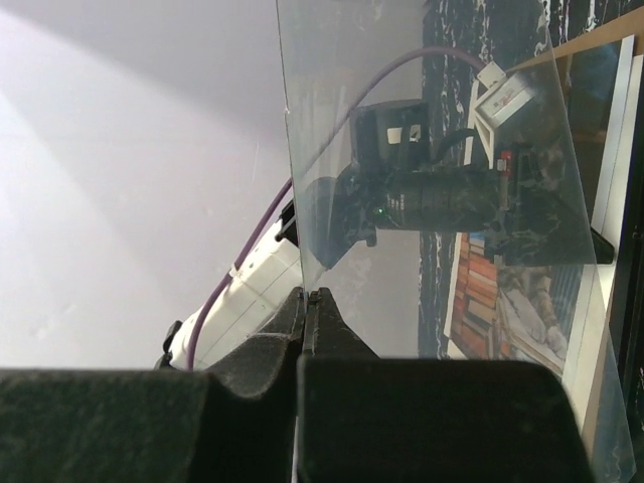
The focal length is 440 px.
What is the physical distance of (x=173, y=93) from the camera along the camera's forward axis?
834 mm

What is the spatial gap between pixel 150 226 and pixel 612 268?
74.2 centimetres

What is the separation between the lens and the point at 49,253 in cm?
81.7

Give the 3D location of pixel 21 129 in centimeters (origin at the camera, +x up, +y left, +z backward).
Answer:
(20.6, 55.1, -80.9)

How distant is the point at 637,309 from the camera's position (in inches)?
13.35

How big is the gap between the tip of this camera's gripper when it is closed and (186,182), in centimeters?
74.6

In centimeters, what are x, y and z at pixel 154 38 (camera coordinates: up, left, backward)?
(38.3, 31.6, -83.0)

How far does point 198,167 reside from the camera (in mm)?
840

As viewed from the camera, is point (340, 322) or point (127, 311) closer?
point (340, 322)

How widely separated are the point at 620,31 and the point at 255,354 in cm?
43.0

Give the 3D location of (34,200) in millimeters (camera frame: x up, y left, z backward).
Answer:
(75, 531, -813)

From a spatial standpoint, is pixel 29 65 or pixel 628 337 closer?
pixel 628 337

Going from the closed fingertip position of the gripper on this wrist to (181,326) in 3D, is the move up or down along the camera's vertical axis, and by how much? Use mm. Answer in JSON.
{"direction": "down", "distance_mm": 74}

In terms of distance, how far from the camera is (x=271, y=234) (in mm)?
422

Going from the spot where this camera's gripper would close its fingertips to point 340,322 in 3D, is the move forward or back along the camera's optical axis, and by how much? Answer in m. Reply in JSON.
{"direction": "back", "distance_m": 0.042}

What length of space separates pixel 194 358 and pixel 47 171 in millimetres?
585

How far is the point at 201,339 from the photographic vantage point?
17.32 inches

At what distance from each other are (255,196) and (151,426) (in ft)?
2.739

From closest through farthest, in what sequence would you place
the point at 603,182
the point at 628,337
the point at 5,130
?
the point at 628,337
the point at 603,182
the point at 5,130

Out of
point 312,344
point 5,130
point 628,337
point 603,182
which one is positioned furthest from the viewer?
point 5,130

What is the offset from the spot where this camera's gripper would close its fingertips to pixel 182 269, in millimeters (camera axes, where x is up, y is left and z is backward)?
(-34, 261, -690)

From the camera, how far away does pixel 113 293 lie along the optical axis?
0.828m

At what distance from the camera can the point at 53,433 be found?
0.100 feet

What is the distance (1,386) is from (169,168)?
85.8cm

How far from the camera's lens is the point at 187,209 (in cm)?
83.9

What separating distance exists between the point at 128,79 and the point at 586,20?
74.9 centimetres

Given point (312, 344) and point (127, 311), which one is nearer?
point (312, 344)
